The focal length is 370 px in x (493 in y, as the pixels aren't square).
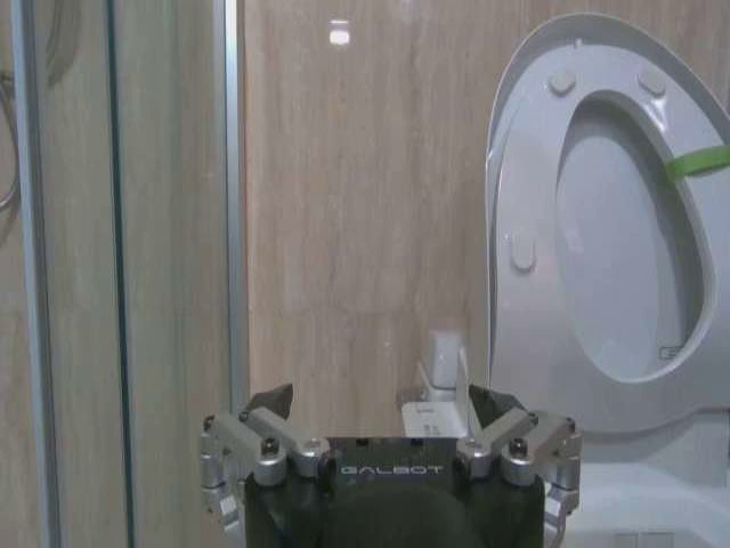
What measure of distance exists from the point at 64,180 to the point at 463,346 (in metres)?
0.852

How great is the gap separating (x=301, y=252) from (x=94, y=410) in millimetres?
506

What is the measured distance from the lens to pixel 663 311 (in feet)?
1.795

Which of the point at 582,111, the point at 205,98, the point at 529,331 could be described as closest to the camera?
the point at 529,331

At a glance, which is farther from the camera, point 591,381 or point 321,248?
point 321,248

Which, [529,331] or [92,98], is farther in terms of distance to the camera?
[92,98]

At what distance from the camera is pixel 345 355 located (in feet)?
2.686

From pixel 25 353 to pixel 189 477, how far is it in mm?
423

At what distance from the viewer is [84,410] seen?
78.6cm

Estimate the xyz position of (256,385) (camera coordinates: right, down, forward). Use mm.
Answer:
(-246, 178, 816)

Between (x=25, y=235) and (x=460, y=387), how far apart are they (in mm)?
891

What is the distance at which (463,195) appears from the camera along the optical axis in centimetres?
82.4

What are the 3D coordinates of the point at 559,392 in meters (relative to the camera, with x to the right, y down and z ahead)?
(0.253, 0.114, 0.486)

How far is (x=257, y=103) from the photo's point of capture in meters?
0.797

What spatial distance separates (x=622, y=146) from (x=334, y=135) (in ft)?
1.731

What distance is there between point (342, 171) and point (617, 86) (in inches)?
19.75

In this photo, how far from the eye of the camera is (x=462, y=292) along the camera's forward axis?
32.91 inches

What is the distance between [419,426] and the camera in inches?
22.68

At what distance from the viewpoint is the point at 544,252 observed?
1.565 feet

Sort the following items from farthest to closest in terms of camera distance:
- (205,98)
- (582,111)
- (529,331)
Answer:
(205,98) > (582,111) > (529,331)

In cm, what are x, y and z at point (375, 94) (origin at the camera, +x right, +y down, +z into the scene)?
(1.7, -29.8, 80.4)

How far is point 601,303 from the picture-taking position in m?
0.551
